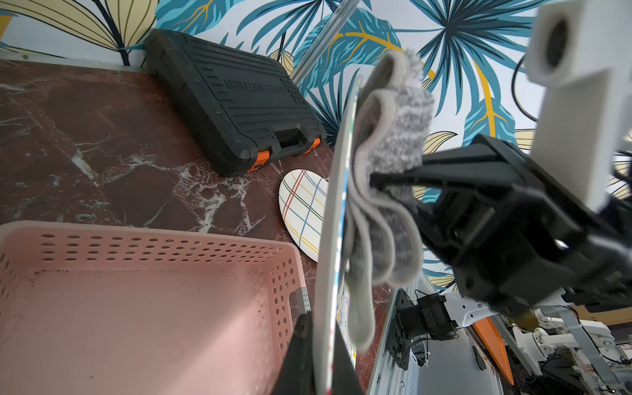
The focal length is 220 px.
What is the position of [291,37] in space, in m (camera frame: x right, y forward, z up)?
(-0.073, 0.667, 0.449)

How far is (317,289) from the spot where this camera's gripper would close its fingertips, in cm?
3.7

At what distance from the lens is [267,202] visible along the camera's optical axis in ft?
1.558

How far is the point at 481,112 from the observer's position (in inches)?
24.19

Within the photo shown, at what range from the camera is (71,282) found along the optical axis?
23.0 cm

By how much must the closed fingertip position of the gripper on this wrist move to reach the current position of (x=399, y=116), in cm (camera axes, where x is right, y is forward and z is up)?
(4.1, 1.2, 8.7)

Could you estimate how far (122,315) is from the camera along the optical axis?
0.244 m

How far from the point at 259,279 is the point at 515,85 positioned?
74.6 cm

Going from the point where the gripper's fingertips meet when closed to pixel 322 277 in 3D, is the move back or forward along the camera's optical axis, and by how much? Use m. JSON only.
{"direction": "back", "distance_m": 0.029}

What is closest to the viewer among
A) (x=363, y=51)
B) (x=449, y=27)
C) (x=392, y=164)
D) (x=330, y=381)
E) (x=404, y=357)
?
(x=330, y=381)

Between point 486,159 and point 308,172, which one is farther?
point 308,172

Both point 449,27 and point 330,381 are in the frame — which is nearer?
point 330,381

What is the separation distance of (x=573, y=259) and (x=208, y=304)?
0.352m

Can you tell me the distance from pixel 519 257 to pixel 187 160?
1.452 ft

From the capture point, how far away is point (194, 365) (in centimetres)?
26.5

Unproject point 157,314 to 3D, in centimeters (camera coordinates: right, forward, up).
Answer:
(-18.9, 26.4, -13.2)

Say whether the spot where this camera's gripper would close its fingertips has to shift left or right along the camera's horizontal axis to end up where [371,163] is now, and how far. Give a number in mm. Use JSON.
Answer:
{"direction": "right", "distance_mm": 30}

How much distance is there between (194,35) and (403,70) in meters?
0.535

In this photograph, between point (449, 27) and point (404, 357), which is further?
point (449, 27)

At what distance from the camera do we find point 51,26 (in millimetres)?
316

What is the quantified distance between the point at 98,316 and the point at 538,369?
1660 millimetres

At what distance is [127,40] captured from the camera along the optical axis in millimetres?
392

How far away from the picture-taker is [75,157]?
0.937 ft

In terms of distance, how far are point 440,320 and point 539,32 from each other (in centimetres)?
53.3

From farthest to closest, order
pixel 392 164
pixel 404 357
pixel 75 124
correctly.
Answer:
pixel 404 357 → pixel 75 124 → pixel 392 164

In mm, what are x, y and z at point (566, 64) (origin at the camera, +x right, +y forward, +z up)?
(113, 100, 56)

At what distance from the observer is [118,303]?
0.246m
